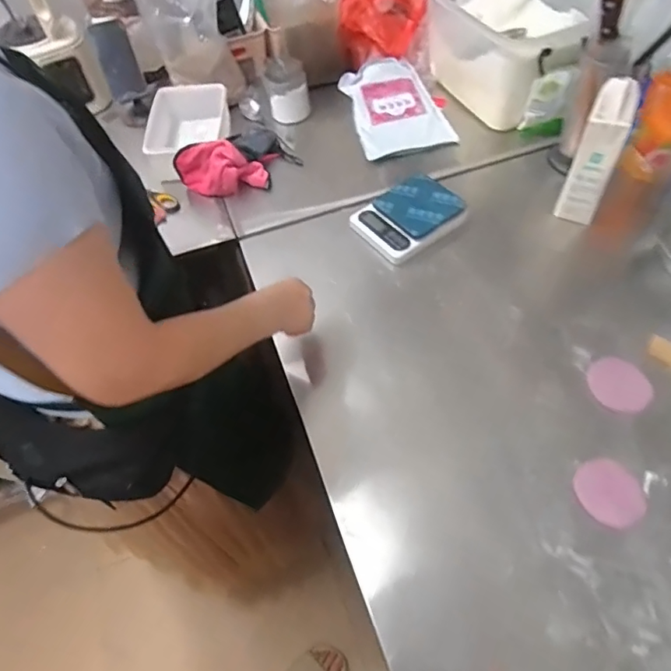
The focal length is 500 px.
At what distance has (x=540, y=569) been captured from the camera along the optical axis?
59.4 centimetres

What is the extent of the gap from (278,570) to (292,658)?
215 mm

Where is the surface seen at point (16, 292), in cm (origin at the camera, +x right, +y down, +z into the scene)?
(-23.9, -3.2, 37.8)

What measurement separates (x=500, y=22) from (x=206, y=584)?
4.906 feet

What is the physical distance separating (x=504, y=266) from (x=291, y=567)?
2.842 ft

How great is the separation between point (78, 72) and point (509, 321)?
3.438ft

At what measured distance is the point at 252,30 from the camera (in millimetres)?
1162

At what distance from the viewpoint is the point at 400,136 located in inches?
40.54

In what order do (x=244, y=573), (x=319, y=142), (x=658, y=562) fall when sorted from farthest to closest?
(x=244, y=573) > (x=319, y=142) > (x=658, y=562)

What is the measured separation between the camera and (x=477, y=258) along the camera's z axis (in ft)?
3.643

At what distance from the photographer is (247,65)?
3.856 feet

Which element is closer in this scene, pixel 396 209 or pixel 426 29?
pixel 396 209

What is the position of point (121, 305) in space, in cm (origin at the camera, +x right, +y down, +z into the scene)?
(-19.3, -2.7, 45.6)

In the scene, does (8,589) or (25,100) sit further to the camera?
(8,589)

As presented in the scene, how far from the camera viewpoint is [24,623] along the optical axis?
4.346ft

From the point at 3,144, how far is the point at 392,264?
60.1cm

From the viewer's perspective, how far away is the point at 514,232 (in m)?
1.068

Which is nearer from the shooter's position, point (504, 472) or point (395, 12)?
point (504, 472)

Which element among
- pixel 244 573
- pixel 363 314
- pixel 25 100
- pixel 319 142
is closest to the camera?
pixel 25 100

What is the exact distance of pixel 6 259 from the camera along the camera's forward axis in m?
0.375

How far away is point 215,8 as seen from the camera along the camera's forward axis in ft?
3.389

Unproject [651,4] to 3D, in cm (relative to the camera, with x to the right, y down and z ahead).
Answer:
(47.8, -50.2, 76.4)

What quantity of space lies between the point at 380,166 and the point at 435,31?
0.328m
